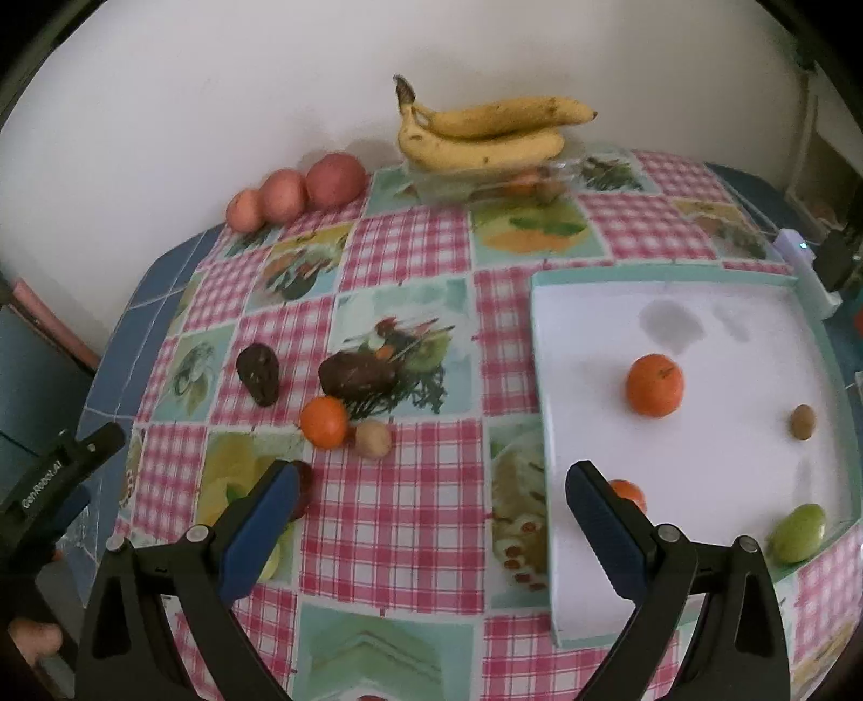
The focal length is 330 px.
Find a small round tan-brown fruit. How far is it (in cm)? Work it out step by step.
Pixel: (372, 441)
Edges: (373, 419), (373, 458)
Span in pixels = 458 - 419 = 39 px
Physical span ≈ 2.4 cm
Distance = focal length × physical span / span in pixels = 330 × 2.4 / 39 = 20.3 cm
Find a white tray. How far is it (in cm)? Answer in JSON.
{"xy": [705, 446], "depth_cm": 15.4}
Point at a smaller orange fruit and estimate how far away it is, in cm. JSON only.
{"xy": [324, 414], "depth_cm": 19.8}
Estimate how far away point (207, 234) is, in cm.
47.3
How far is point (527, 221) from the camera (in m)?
0.279
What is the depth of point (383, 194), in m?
0.369
